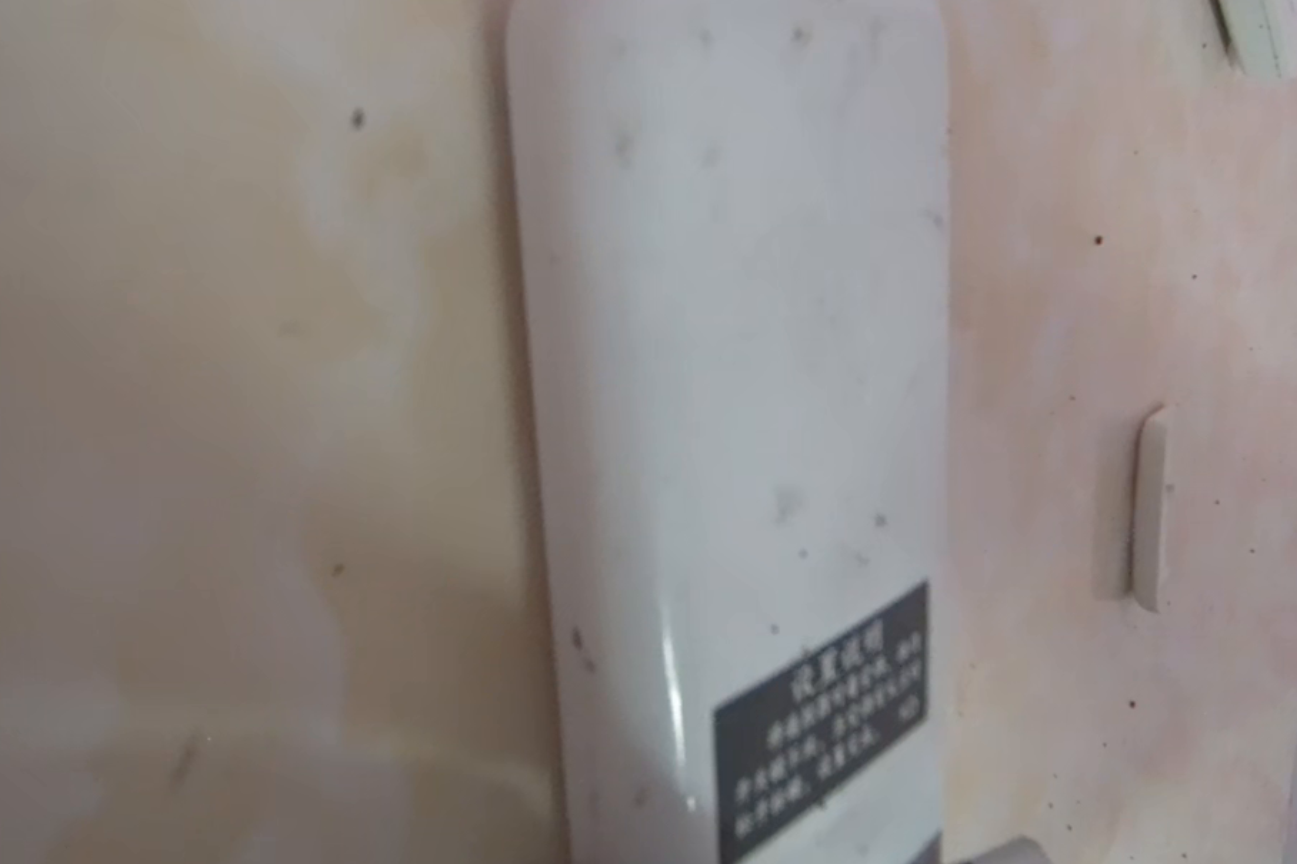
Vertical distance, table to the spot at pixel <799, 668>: 19 mm
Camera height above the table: 69 mm
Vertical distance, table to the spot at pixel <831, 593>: 20 mm
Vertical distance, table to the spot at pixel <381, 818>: 0 mm
